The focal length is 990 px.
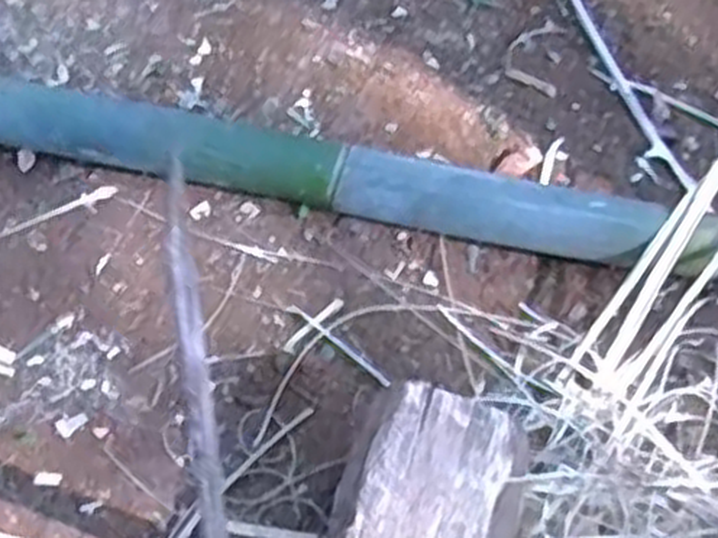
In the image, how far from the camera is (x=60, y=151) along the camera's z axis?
1011 mm

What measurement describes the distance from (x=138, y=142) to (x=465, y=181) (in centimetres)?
33.6

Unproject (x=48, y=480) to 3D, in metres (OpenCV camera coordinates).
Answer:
(-0.259, 0.177, 0.829)

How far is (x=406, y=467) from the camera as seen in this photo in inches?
27.77

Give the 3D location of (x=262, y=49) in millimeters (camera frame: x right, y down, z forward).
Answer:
(-114, -260, 1176)

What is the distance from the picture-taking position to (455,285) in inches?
38.60

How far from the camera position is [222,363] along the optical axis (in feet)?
2.983

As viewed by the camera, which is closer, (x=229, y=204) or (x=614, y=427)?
(x=614, y=427)

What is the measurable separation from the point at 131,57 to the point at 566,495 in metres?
0.717

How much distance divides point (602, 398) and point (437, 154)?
1.127 feet

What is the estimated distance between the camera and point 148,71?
1.146 metres

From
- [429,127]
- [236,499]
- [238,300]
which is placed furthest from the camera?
[429,127]

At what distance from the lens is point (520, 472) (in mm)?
754

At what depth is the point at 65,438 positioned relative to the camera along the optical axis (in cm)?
85.5

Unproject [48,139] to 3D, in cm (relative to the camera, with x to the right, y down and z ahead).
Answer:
(-31.5, -13.2, 101.1)

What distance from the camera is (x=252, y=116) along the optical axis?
1108 millimetres

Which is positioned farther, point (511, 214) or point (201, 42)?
point (201, 42)

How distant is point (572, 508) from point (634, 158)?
494 mm

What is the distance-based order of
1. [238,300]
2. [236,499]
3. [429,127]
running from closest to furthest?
[236,499] → [238,300] → [429,127]

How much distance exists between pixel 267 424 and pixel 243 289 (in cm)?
15.2

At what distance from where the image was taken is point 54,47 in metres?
1.186

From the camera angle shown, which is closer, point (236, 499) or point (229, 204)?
point (236, 499)

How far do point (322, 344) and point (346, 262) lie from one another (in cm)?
10.1
